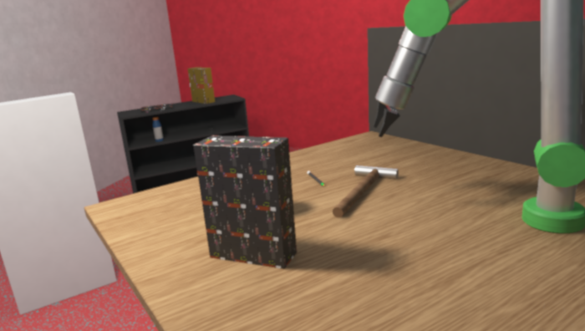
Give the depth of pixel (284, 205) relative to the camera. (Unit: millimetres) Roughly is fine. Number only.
790
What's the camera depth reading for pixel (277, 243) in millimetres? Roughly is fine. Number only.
794
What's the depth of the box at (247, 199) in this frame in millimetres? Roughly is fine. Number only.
787
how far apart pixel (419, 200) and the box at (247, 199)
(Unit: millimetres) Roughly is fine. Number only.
458
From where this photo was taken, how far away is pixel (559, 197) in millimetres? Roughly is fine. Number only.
868
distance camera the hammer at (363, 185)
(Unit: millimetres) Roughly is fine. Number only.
1105
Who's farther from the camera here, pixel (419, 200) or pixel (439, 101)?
pixel (439, 101)
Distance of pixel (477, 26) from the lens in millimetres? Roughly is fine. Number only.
1253
